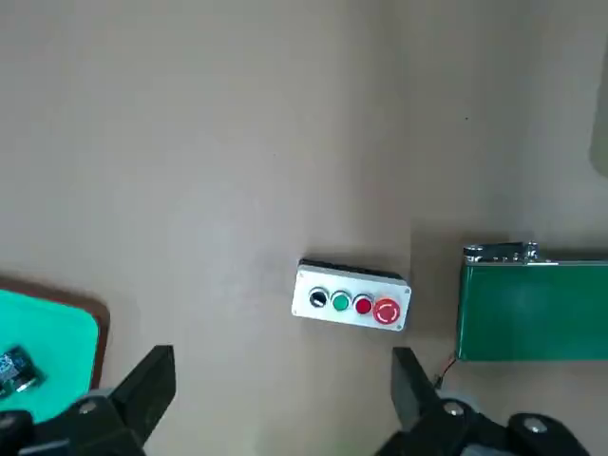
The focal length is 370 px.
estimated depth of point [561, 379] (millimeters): 638
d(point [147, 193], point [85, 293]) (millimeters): 206
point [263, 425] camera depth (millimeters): 659
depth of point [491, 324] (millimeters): 551
